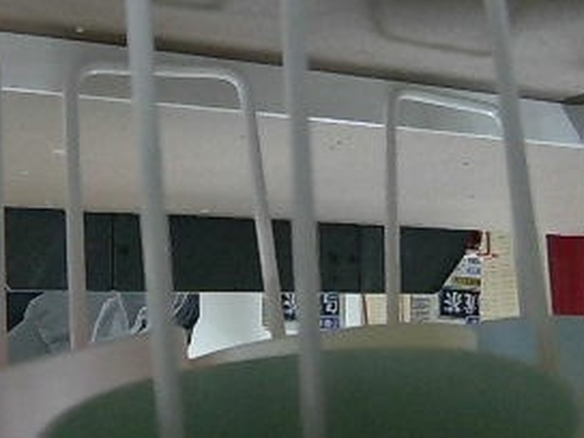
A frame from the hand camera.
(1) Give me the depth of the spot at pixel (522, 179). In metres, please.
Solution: roughly 0.17 metres
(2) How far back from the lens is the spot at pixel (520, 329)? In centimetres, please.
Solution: roughly 25 centimetres
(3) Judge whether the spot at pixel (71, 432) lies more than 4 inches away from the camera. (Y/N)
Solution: Y
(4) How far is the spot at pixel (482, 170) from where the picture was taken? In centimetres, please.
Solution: roughly 46 centimetres
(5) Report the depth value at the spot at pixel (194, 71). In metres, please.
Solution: roughly 0.25 metres
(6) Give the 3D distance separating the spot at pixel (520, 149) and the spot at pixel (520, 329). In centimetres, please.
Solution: roughly 9 centimetres
